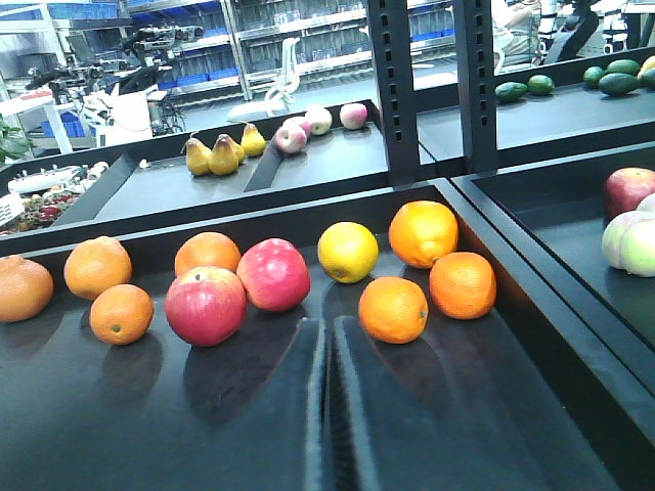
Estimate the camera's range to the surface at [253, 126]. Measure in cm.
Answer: 145.2 cm, roughly.
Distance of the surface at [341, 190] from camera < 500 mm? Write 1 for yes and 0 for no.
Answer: 0
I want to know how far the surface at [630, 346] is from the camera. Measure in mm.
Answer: Roughly 406 mm from the viewpoint.
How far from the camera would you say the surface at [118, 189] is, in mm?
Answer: 1373 mm or so.
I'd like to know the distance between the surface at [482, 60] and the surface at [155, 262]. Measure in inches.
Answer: Around 24.1 in.
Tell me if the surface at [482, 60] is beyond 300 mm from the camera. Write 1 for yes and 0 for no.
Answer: 1
